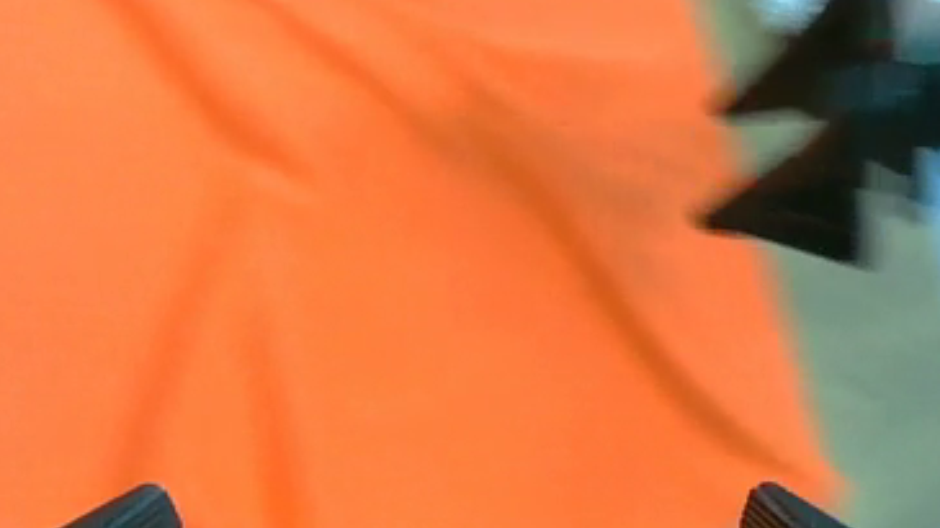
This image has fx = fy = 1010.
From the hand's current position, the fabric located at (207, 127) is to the left.
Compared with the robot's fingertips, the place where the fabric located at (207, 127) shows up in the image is higher.
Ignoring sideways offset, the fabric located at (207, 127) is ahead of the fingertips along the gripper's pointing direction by 23.5 centimeters.
